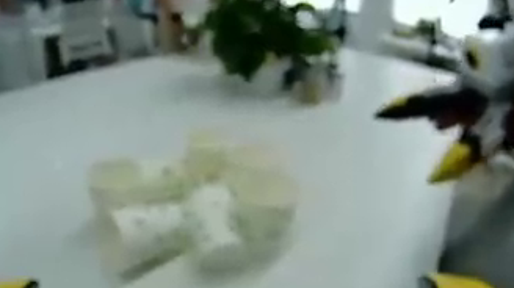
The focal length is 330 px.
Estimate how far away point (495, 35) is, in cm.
25.0
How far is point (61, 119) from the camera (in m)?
0.75
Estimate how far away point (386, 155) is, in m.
0.63
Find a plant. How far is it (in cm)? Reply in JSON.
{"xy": [254, 28], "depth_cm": 79.9}
